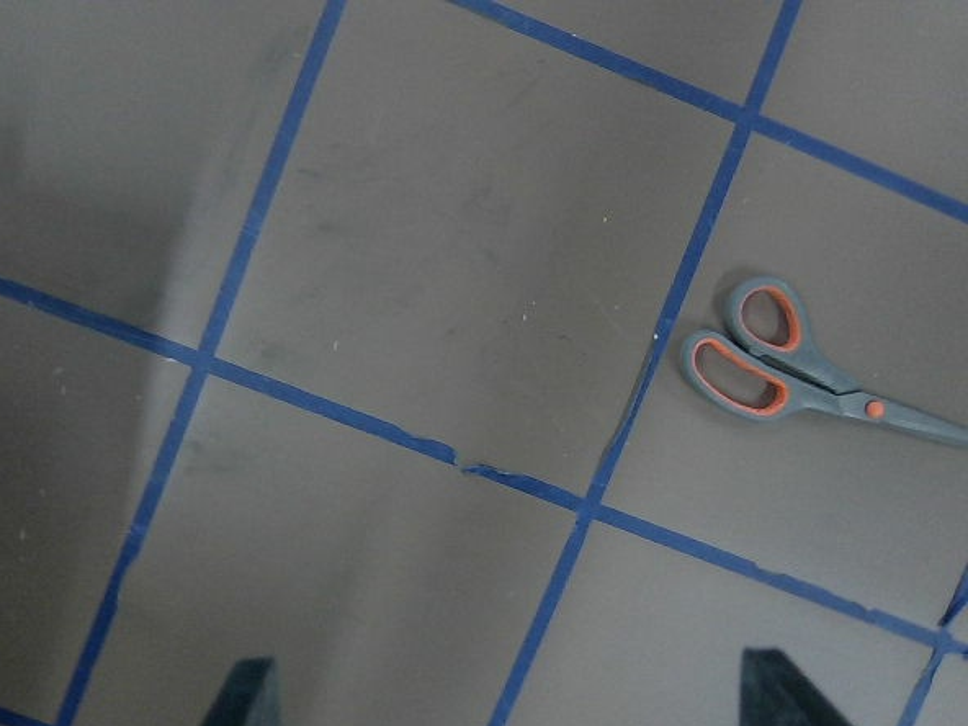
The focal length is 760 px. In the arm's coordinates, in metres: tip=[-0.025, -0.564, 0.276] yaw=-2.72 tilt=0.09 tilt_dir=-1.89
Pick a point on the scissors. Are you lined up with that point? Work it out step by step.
Scissors: pixel (802, 380)
Where the gripper would land: (445, 475)
Offset right in the image ~ 0.206 m
Offset up in the image ~ 0.051 m
Image right, in the arm's axes = (cos(yaw), sin(yaw)) = (cos(-2.72), sin(-2.72)) = (-0.912, -0.409)
Image up, in the arm's axes = (-sin(yaw), cos(yaw)) = (0.409, -0.912)
Move = offset right * image right + offset up * image up = 0.206 * (-0.912, -0.409) + 0.051 * (0.409, -0.912) = (-0.167, -0.131) m
Target = tip + move = (-0.025, -0.564) + (-0.167, -0.131) = (-0.192, -0.695) m
Length of the move = sqrt((-0.167)**2 + (-0.131)**2) = 0.212 m
Lined up (within 0.02 m)? 0.212 >= 0.02, so no
